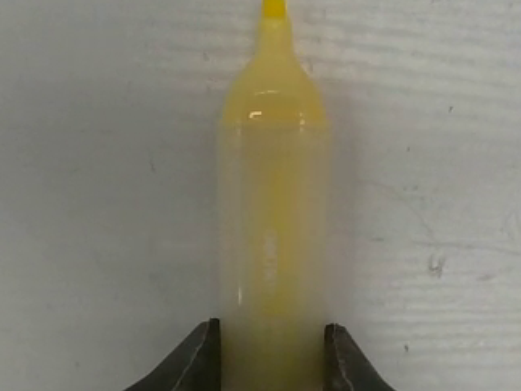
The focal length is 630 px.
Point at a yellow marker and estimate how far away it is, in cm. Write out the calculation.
Pixel: (273, 136)
Edge pixels: (220, 197), (326, 197)
Span in the image = 326 - 220 = 106 px
True span: about 2.4 cm
Depth = focal length * true span / span in the image = 630 * 2.4 / 106 = 14.3 cm
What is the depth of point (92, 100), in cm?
13.9
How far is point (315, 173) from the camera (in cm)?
13.8
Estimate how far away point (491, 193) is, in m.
0.145
